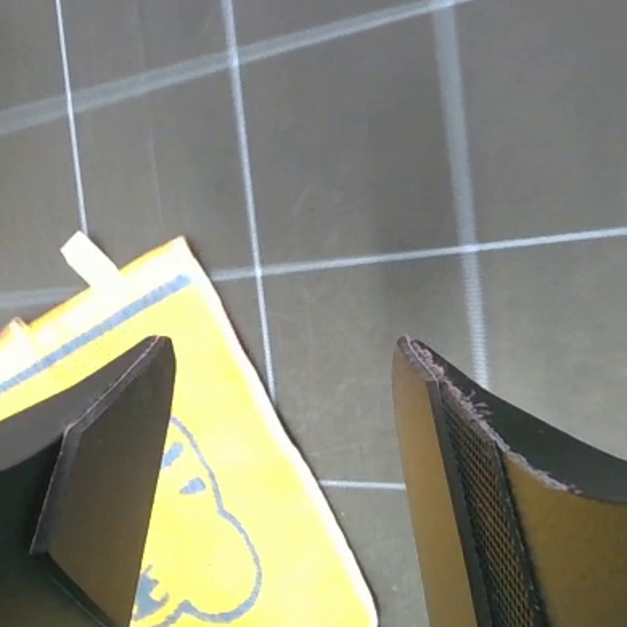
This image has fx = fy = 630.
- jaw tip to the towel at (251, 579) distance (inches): 9
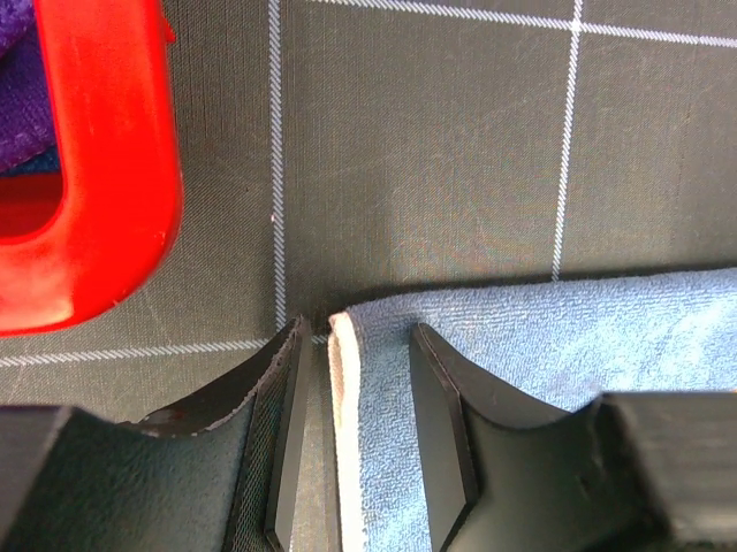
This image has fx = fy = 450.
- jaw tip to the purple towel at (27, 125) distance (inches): 4
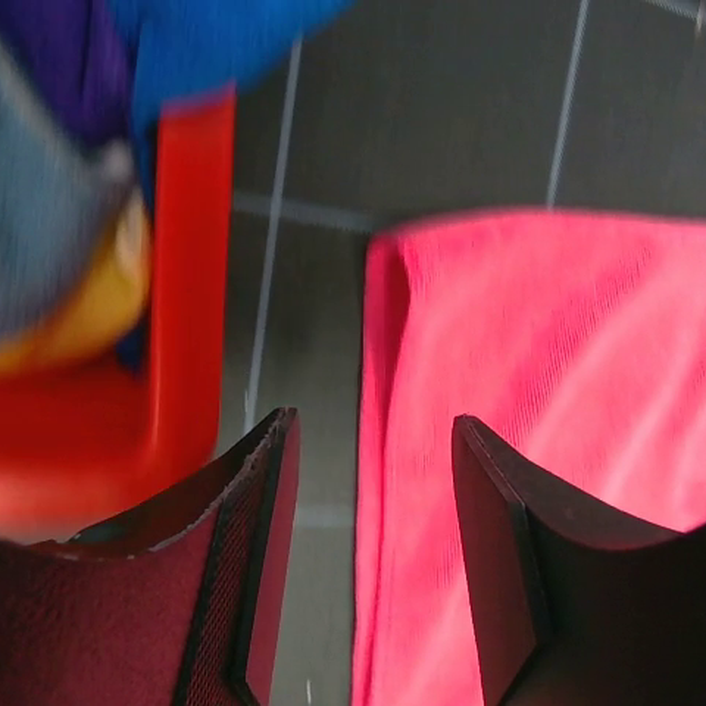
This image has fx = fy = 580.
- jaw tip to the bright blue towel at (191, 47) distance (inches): 4
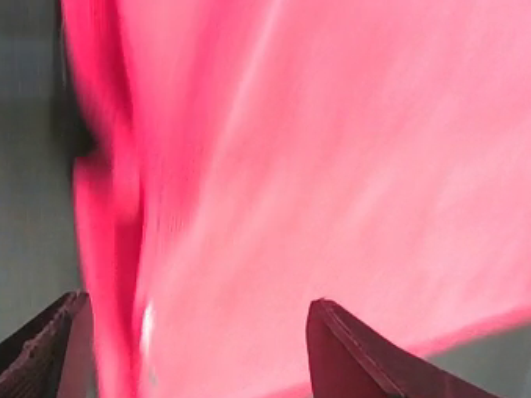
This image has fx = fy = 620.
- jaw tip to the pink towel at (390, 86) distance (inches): 6
